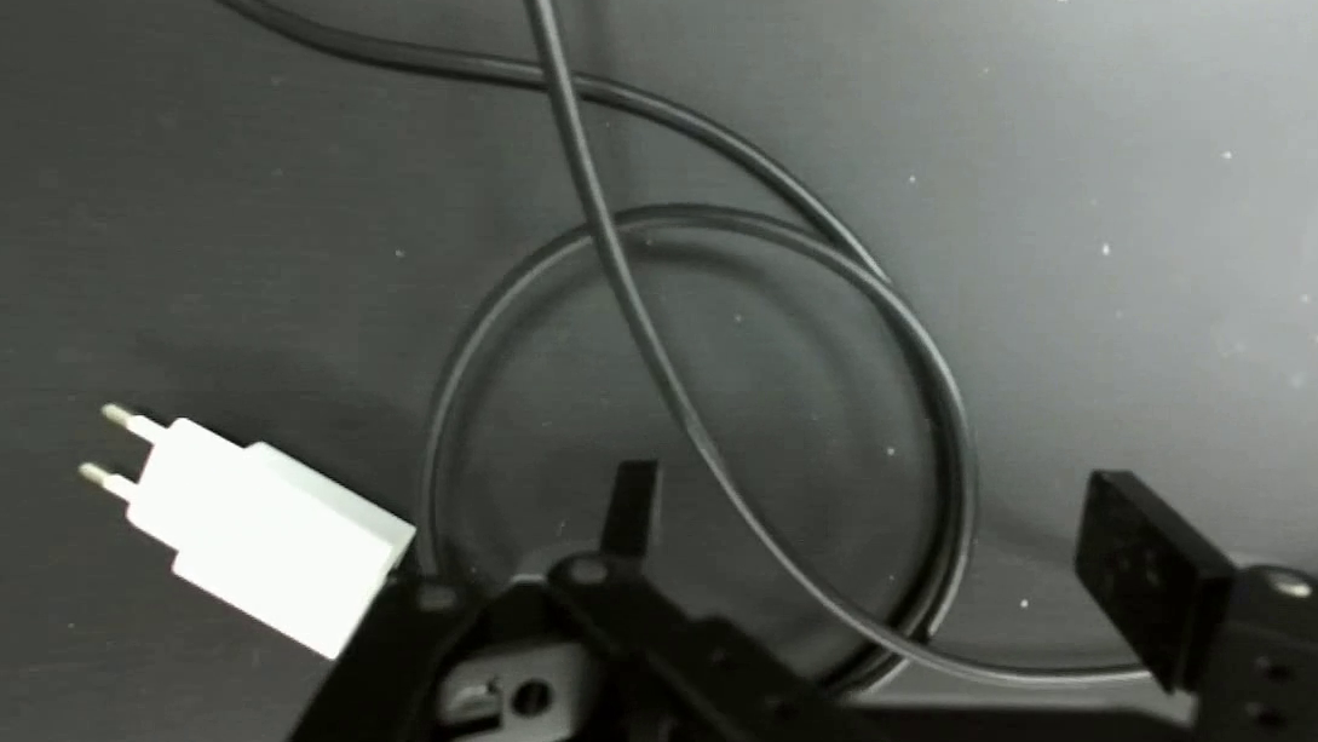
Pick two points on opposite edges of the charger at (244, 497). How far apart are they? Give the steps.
Actual size ≈ 4.4 cm
Edges: (195, 586), (273, 447)
Size in the image = √((273 − 195)² + (586 − 447)²) = 159 px
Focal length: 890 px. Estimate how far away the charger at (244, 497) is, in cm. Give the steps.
Depth = focal length × actual size ÷ size in the image = 890 × 4.4 ÷ 159 = 24.6 cm
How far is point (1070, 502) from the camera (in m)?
0.238
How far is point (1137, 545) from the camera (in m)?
0.142
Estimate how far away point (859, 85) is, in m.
0.215
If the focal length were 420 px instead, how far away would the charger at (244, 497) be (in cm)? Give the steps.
Depth = focal length × actual size ÷ size in the image = 420 × 4.4 ÷ 159 = 11.6 cm
